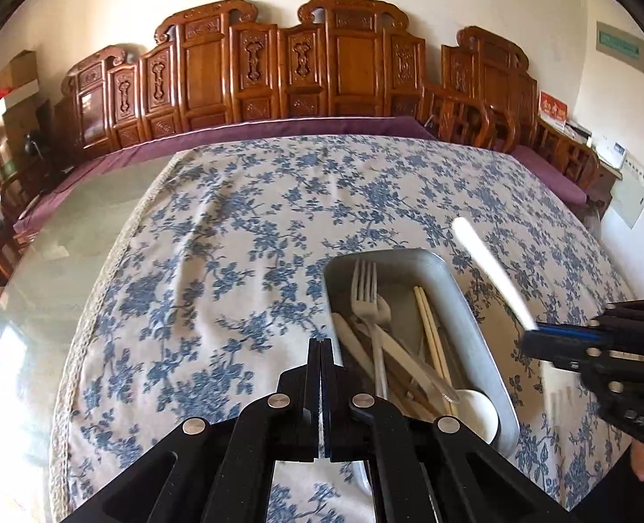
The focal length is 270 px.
How far does the camera sit from the metal tray located at (457, 310)? Answer: Approx. 8.9 inches.
Please compute the straight-line distance between the point at (475, 331) and the point at (415, 126). Answer: Approx. 45.3 inches.
In this picture, how far from the camera is the point at (415, 126)? Answer: Approx. 42.5 inches.
